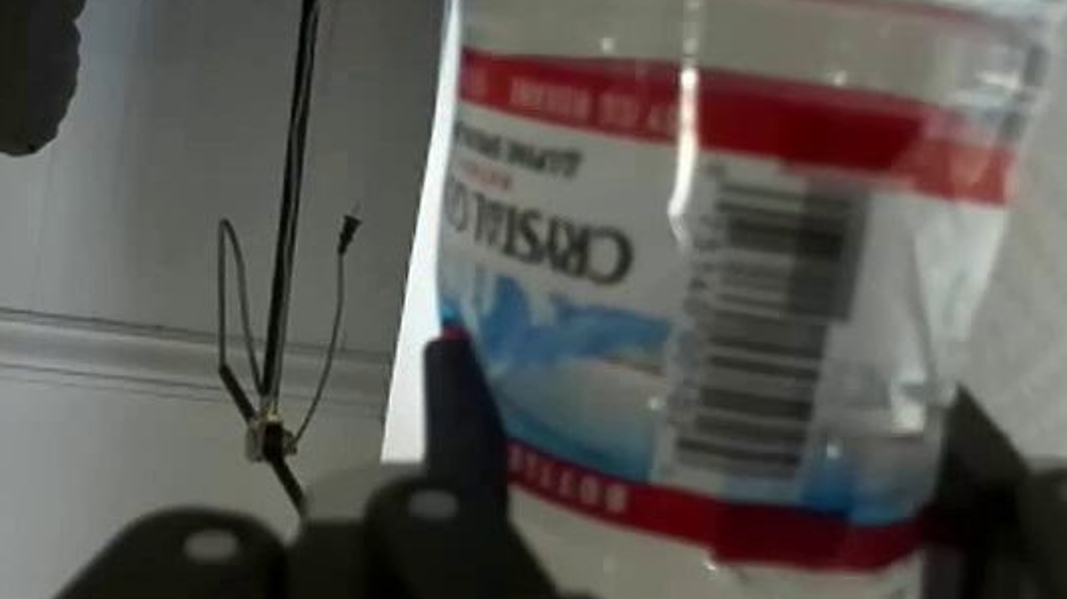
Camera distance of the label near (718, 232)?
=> approximately 126 millimetres
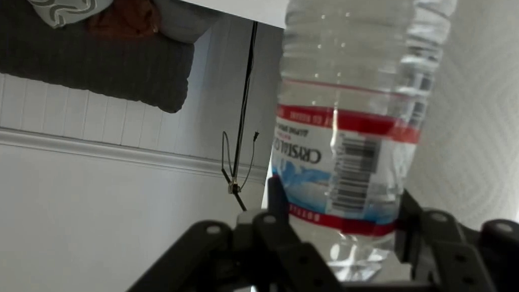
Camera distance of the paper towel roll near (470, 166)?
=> approximately 199 millimetres
